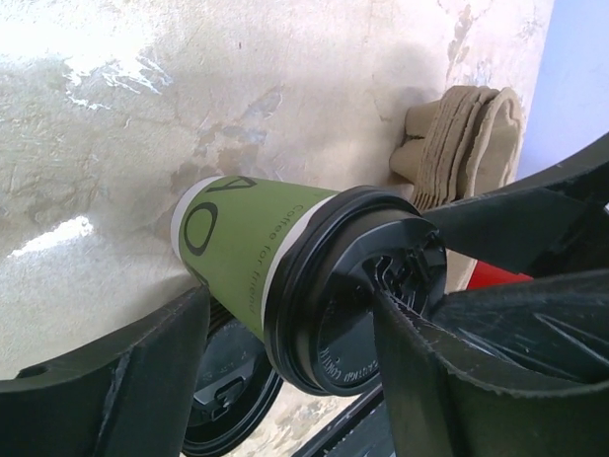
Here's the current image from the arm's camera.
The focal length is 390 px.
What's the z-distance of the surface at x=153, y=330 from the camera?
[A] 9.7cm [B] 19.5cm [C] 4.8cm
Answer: [A]
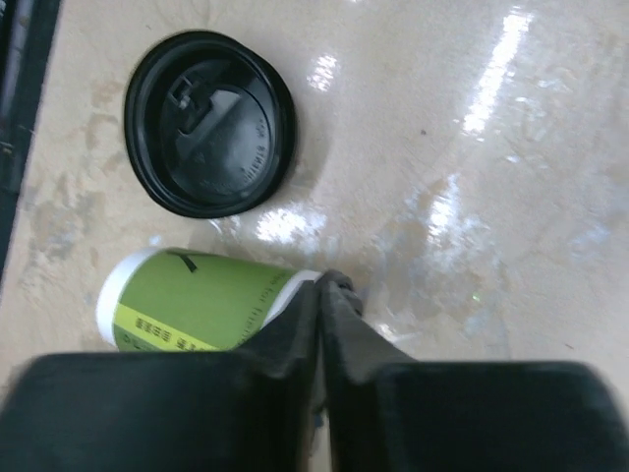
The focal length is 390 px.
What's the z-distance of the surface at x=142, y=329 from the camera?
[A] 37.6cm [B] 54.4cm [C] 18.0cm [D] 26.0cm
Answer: [C]
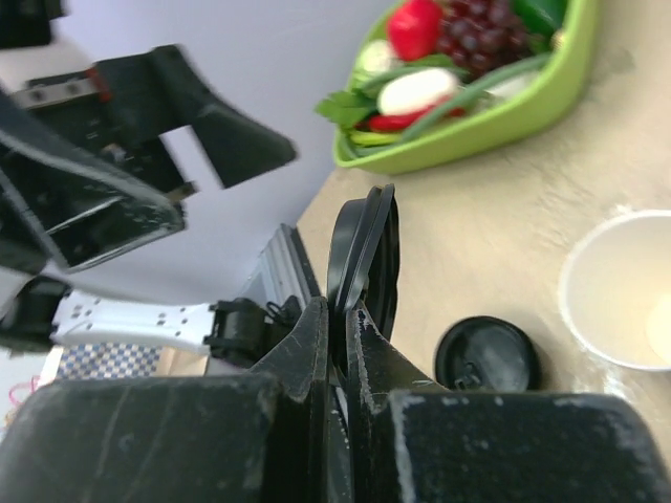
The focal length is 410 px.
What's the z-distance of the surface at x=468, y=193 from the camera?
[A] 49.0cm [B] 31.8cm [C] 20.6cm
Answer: [A]
